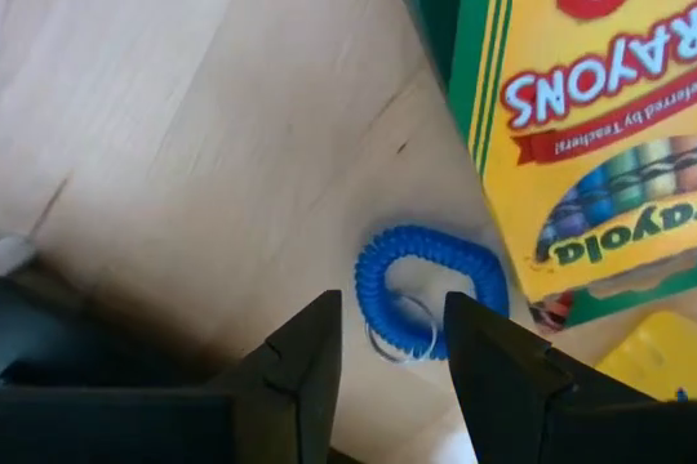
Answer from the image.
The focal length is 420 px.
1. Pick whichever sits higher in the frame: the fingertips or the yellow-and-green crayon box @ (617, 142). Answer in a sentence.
In the frame, the yellow-and-green crayon box @ (617, 142) appears higher than the fingertips.
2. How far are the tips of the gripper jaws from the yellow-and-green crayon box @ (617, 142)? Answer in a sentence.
I estimate 7.0 centimeters.
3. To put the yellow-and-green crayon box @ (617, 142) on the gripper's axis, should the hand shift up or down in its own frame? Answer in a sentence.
Move the gripper up.
